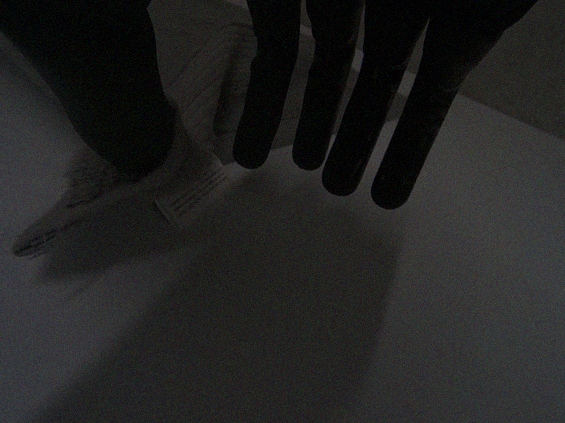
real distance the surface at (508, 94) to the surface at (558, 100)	2.7 inches
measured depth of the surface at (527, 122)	21.7 inches
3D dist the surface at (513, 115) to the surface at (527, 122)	0.9 inches
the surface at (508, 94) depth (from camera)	21.4 inches
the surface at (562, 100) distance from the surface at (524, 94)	2.0 inches
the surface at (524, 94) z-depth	21.1 inches
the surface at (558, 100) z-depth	20.6 inches
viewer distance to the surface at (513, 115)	21.8 inches
